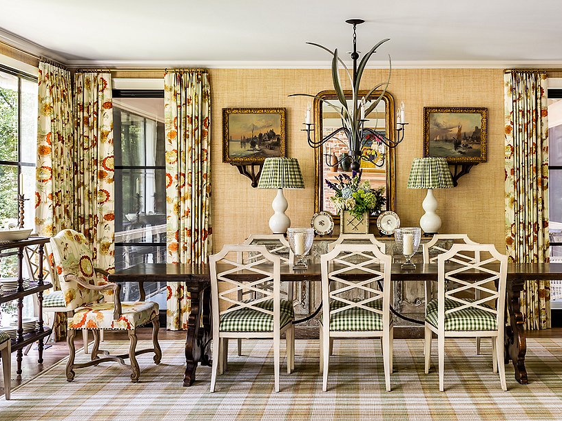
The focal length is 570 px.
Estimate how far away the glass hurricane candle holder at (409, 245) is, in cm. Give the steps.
Opposite edges: (407, 227), (407, 268)
Real size ≈ 30.9 cm
Size in pixels = 268 - 227 = 41 px
Distance from the camera = focal length * real size / size in pixels = 570 * 30.9 / 41 = 429.6 cm
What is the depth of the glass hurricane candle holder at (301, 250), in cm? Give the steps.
Opposite edges: (301, 227), (301, 268)
Real size ≈ 30.7 cm
Size in pixels = 268 - 227 = 41 px
Distance from the camera = focal length * real size / size in pixels = 570 * 30.7 / 41 = 426.8 cm
